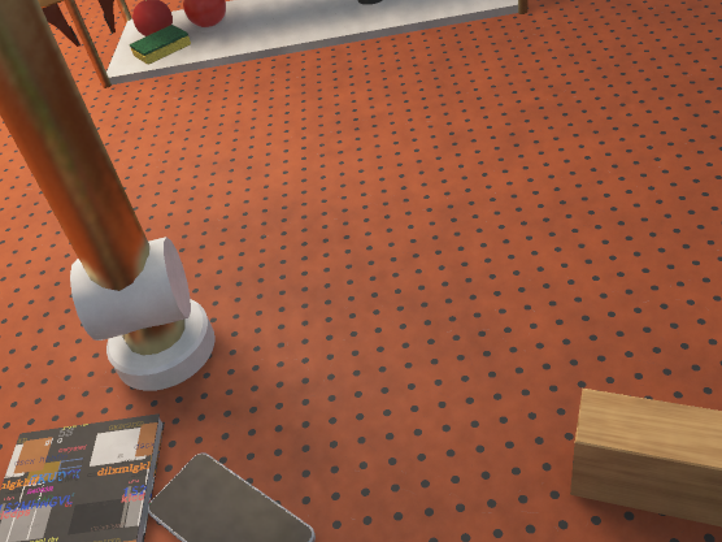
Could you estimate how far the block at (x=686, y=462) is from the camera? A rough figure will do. ~538 mm.
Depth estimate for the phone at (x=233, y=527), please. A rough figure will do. ~641 mm.
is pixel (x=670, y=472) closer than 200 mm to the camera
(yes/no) No.
